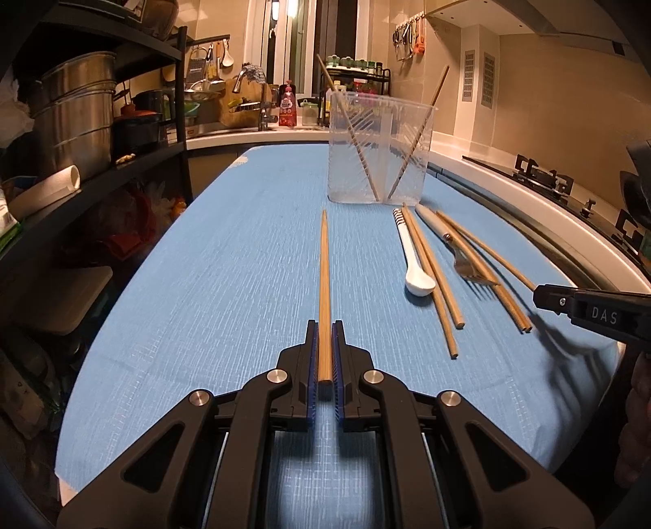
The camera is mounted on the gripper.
(1) What is the true 3D distance from the spot at pixel (214,225) to the wooden chopstick seen at (324,276) (millimetres)? No need to be exact. Return JSON.
Solution: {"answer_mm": 160}
